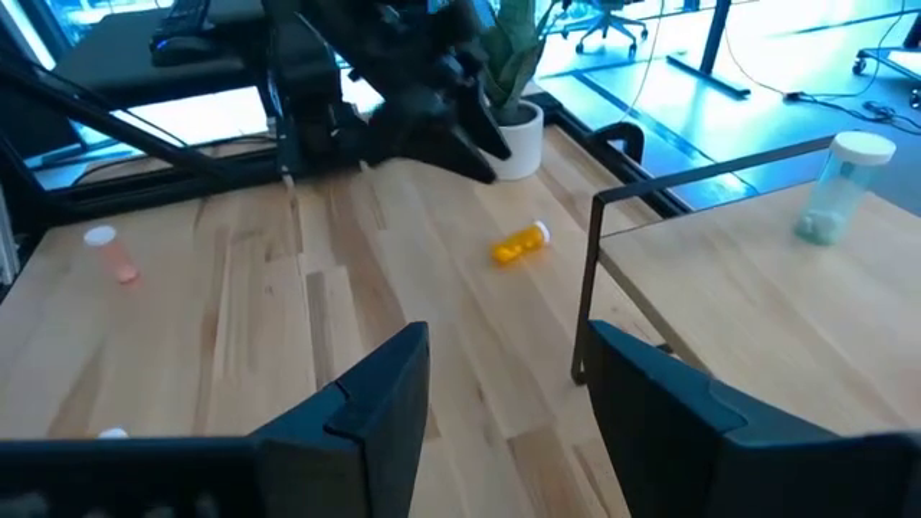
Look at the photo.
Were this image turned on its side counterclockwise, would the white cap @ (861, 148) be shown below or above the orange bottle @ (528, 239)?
above
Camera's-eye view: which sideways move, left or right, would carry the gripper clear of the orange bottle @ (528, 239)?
left
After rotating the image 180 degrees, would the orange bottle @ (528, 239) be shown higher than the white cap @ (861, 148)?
yes
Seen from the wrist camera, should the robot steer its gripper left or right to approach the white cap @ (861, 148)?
right
